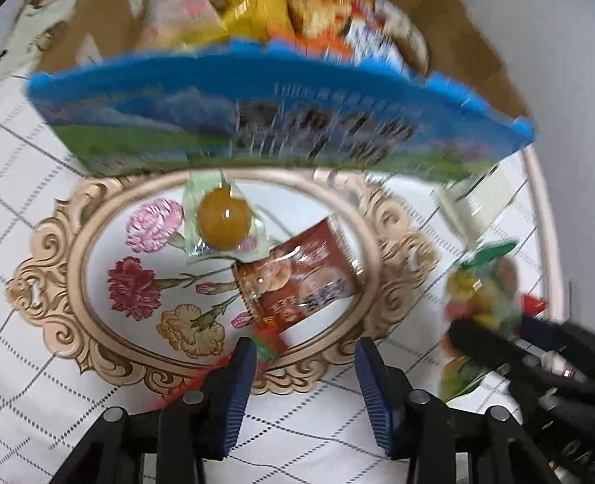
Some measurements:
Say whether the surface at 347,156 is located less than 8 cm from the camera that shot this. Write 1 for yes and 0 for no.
0

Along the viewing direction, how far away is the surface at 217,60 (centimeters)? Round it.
9

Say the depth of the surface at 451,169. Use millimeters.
217

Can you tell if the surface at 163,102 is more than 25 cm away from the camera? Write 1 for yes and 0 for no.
0

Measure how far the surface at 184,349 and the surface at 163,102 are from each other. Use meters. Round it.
0.17

